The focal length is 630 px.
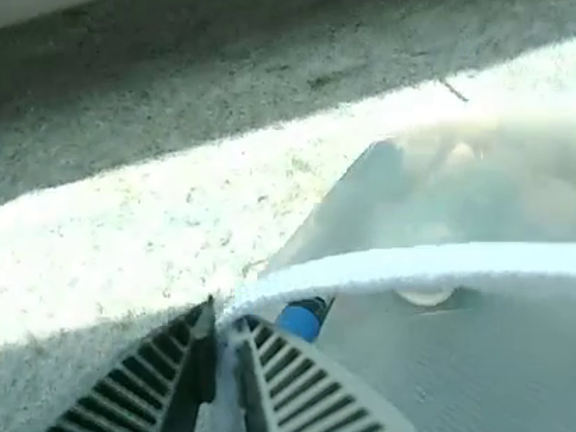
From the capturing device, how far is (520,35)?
380 millimetres

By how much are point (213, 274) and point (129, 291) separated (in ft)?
0.13

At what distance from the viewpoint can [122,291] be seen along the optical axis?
0.29m

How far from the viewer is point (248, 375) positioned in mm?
117

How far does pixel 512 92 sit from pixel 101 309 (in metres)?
0.24

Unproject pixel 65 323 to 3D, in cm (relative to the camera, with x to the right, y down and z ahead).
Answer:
(-10.2, 5.0, 28.3)

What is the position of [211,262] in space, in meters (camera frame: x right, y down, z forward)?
(-0.036, 0.022, 0.298)

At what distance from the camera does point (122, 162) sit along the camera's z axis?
343 millimetres

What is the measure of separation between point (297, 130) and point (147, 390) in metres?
0.26

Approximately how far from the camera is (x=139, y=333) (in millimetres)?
277

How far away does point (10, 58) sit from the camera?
41.2 cm

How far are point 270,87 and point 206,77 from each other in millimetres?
42

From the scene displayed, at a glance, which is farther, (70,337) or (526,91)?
(526,91)

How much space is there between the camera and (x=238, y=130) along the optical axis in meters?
0.35

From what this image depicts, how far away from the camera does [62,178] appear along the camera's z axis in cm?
34.0

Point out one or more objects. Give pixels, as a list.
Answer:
- pouch (516, 351)
- blue pen (302, 318)

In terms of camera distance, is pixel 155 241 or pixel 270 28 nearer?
pixel 155 241

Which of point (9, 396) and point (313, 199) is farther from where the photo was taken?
point (313, 199)
